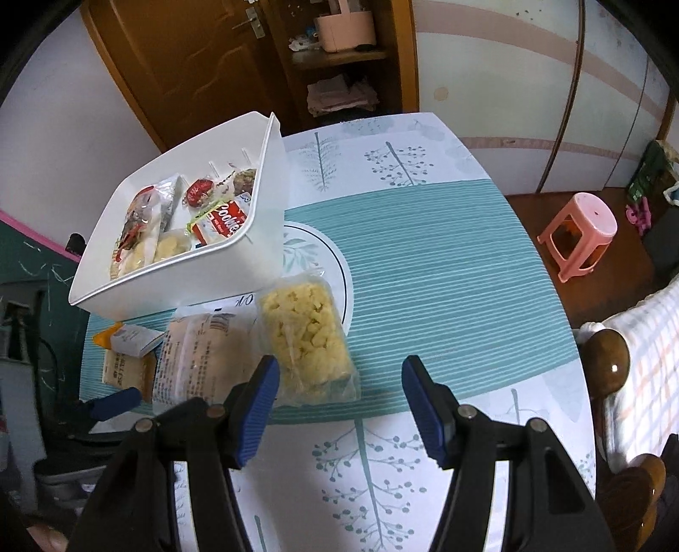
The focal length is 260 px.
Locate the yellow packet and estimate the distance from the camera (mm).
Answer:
[304,339], 184 mm

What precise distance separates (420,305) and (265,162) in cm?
18.8

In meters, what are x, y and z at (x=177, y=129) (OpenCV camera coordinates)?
(-0.916, -0.918, 1.034)

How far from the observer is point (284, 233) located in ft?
0.890

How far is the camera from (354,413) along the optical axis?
0.590 ft

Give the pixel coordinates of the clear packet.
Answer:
[200,356]

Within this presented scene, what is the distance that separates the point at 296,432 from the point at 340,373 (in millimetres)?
63

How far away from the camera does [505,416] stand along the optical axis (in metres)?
0.154

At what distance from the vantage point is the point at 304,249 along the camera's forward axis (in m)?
0.255

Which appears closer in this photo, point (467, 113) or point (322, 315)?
point (322, 315)

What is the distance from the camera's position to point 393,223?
0.251 metres

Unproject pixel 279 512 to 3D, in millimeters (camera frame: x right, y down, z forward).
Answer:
(-49, 177, 149)

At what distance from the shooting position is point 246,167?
1.134ft

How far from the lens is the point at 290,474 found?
6.47 inches

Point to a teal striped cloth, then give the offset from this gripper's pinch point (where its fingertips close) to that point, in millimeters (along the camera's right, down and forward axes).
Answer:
(424,276), offset (72, -50, 89)

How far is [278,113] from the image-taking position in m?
1.131

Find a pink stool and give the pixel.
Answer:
(582, 237)

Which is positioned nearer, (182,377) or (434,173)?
(182,377)

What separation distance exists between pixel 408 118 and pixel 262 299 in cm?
36.9

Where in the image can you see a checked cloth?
(637,373)

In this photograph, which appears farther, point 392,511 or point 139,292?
point 139,292

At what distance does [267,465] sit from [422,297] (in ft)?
0.622
